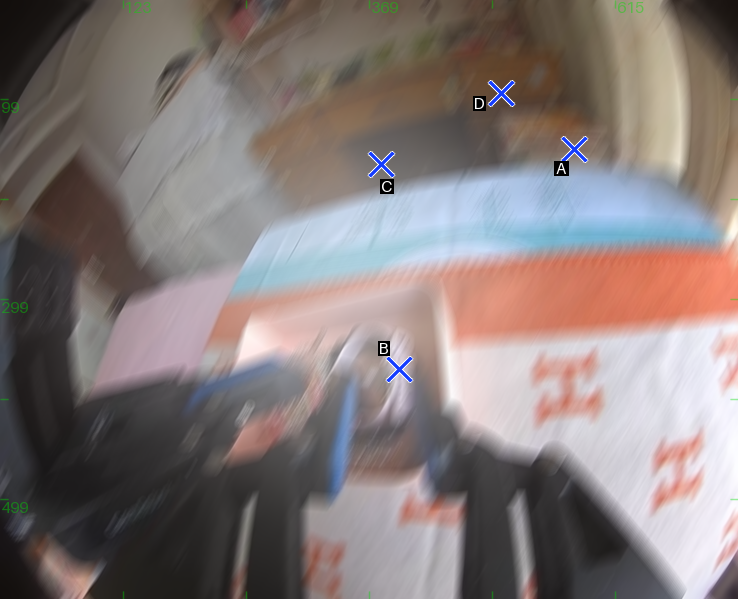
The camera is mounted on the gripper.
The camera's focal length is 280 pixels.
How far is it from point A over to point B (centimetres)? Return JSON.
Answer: {"estimate_cm": 67.6}
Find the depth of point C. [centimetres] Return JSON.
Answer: {"estimate_cm": 114.6}
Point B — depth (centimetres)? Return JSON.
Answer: {"estimate_cm": 17.4}
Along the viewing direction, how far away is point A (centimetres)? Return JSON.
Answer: {"estimate_cm": 46.0}
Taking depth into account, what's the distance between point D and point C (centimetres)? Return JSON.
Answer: {"estimate_cm": 65.6}
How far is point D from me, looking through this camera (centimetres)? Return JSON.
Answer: {"estimate_cm": 60.1}
